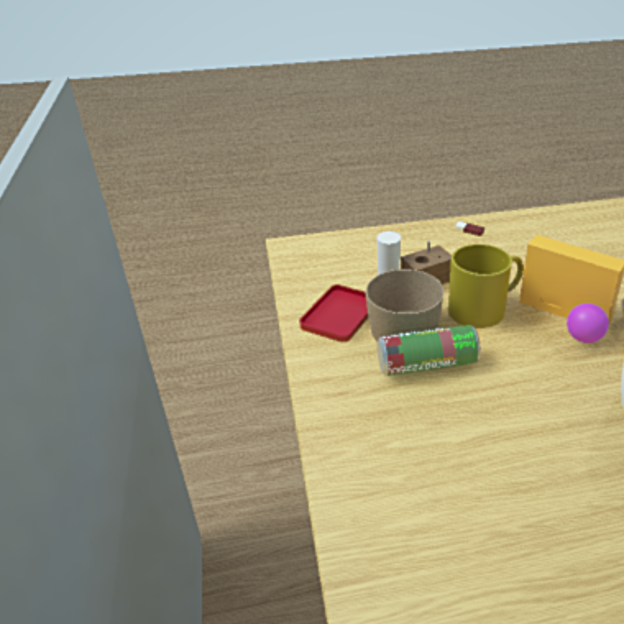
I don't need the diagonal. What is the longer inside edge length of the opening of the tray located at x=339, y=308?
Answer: Around 11.0 cm
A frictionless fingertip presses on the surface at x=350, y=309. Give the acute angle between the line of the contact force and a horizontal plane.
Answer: Around 89°
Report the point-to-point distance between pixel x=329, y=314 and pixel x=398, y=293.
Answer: Around 11.1 cm
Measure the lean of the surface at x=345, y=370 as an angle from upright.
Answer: Around 90°
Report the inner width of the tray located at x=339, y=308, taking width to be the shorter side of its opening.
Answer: Around 7.9 cm
